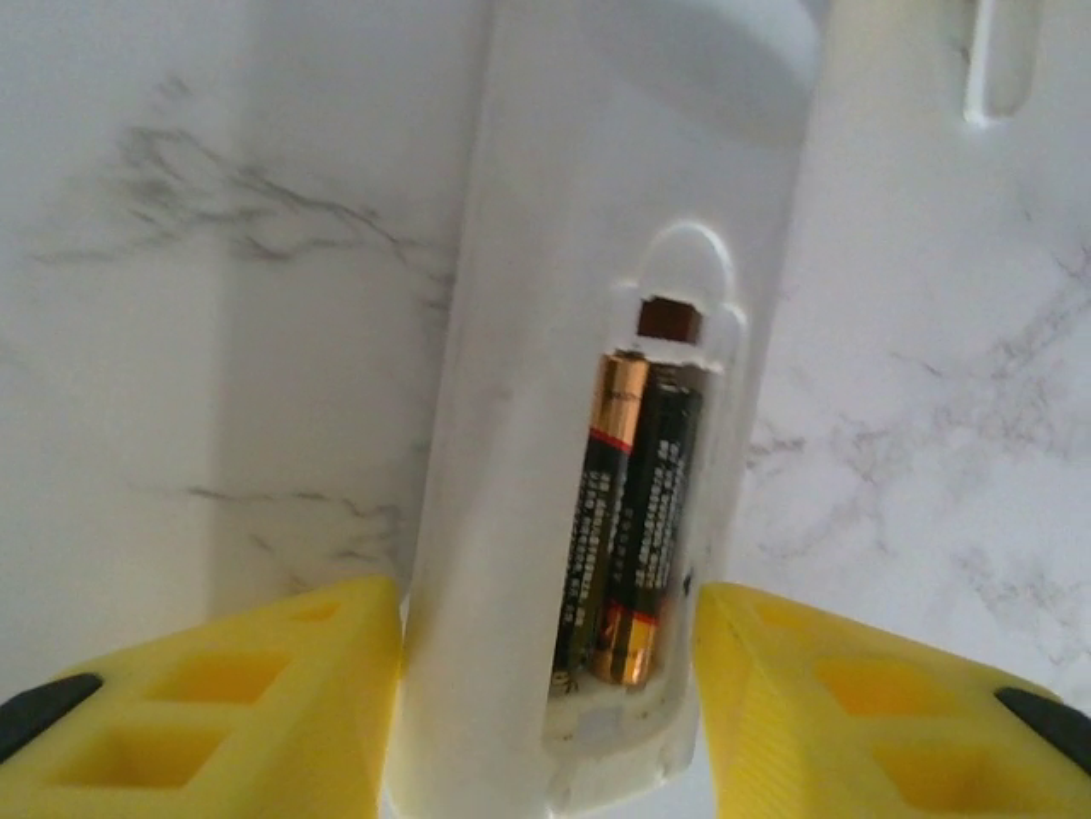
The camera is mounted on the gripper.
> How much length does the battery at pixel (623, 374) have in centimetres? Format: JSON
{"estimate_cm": 4.9}
